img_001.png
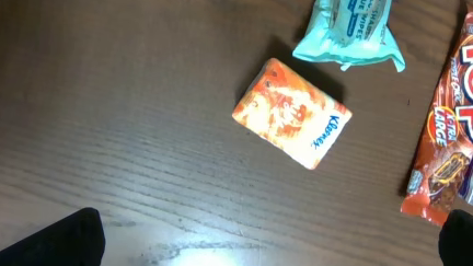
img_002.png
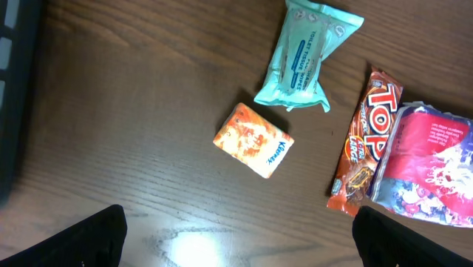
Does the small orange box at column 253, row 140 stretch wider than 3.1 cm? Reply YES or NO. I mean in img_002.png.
YES
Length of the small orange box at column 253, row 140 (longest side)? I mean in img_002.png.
7.3 cm or so.
